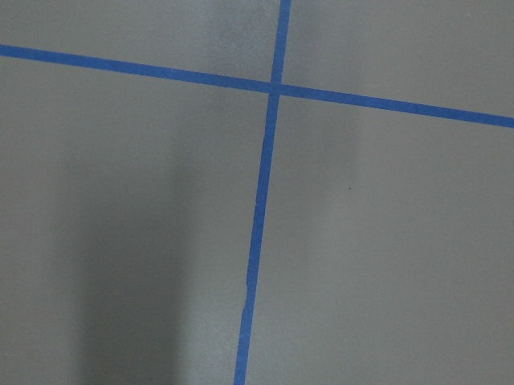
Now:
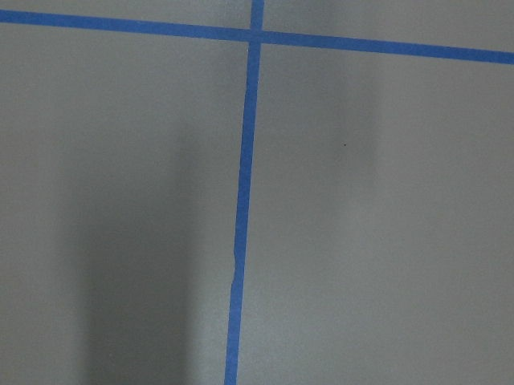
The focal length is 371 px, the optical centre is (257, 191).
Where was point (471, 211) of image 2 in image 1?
[458, 252]
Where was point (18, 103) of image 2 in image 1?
[55, 135]
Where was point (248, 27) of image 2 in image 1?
[269, 80]
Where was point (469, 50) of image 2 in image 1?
[459, 111]
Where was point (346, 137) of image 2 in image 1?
[351, 181]
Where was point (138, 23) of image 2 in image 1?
[171, 70]
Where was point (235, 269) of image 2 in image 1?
[246, 298]
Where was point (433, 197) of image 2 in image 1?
[425, 238]
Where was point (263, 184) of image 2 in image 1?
[276, 220]
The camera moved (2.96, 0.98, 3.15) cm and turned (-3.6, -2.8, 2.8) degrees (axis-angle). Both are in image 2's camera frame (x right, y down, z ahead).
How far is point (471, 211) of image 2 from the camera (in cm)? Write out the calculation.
Same point in image 1: (458, 252)
Lens distortion: small
Without the rotation = (458, 252) rotated by (3.6, 2.8, -2.8) degrees = (483, 219)
Disparity in x = 483 − 471 = 12 px
Pixels from centre = 483 − 257 = 226 px
Depth = (focal length × move right − pixels from centre × move ahead) ÷ disparity = (371 × 2.96 − 226 × 3.15) ÷ 12 = (1098.16 − 711.9) ÷ 12 = 386.26 ÷ 12 = 32.2 cm
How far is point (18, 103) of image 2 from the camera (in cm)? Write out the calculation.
Same point in image 1: (55, 135)
Lens distortion: small
Without the rotation = (55, 135) rotated by (3.6, 2.8, -2.8) degrees = (73, 122)
Disparity in x = 73 − 18 = 55 px
Pixels from centre = 73 − 257 = -184 px
Depth = (focal length × move right − pixels from centre × move ahead) ÷ disparity = (371 × 2.96 − (-184) × 3.15) ÷ 55 = (1098.16 − (-579.6)) ÷ 55 = 1677.76 ÷ 55 = 30.5 cm
